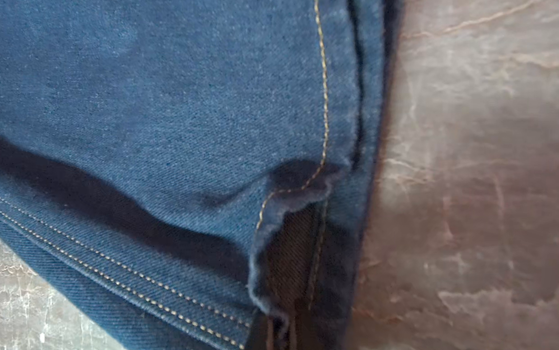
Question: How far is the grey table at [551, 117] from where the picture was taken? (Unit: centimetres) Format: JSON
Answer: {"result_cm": 9.3}

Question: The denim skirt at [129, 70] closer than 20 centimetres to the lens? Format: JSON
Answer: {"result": true}

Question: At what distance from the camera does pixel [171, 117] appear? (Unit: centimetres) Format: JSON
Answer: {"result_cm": 12.6}

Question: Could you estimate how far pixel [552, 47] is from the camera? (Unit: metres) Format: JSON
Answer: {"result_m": 0.092}

